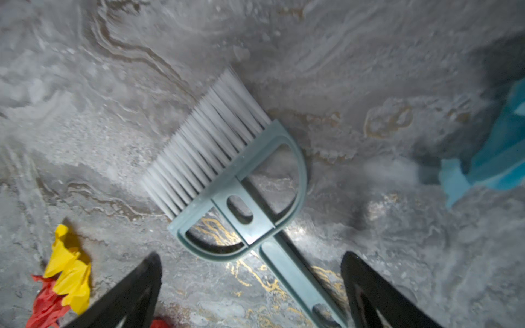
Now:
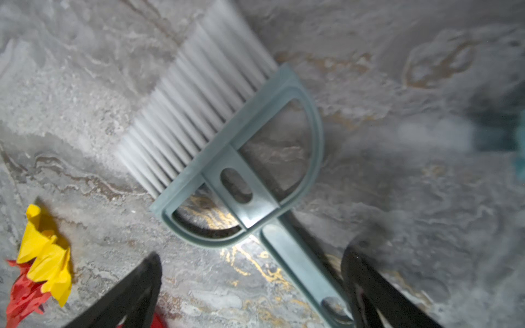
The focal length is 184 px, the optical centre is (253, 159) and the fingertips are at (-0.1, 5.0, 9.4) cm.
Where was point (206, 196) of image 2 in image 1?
[215, 218]
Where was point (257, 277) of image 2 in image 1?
[258, 288]
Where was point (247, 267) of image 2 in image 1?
[249, 278]
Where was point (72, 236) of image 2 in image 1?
[94, 253]
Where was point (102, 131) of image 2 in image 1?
[128, 163]
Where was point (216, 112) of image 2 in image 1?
[224, 152]
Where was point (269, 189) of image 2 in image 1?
[266, 212]
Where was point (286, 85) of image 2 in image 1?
[277, 134]
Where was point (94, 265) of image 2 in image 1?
[112, 279]
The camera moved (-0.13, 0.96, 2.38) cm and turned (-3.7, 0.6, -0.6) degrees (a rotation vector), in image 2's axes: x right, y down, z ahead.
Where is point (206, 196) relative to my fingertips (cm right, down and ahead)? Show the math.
In image 1: (215, 218)
Lens distortion: small
Corrected for the turn = (215, 218) rotated by (3.7, -0.6, 0.6) degrees = (213, 205)
Shift in y = 205 − 196 = 9 px, too small to triangulate
Estimated depth ≈ 11.0 cm
Right of the camera = (x − centre x) × depth ÷ focal length = (206 − 253) × 11.0 ÷ 184 = -2.8 cm
Down from the camera = (y − centre y) × depth ÷ focal length = (196 − 159) × 11.0 ÷ 184 = 2.2 cm
From the fingertips = (right, down, depth) − fingertips = (-2.8, 2.2, 11.0) − (-0.1, 5.0, 9.4) = (-2.7, -2.8, 1.6) cm
If I closed now, would that point be between the fingertips? no
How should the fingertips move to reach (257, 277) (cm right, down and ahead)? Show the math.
In image 1: (258, 288)
Lens distortion: small
Corrected for the turn = (258, 288) rotated by (3.7, -0.6, 0.6) degrees = (255, 271)
Shift in y = 271 − 277 = -6 px, too small to triangulate
Estimated depth ≈ 11.6 cm
Right of the camera ≈ 0.3 cm
Down from the camera ≈ 7.0 cm
From the fingertips = (right, down, depth) − fingertips = (0.3, 7.0, 11.6) − (-0.1, 5.0, 9.4) = (0.4, 2.0, 2.2) cm
If I closed now, would that point be between the fingertips? no
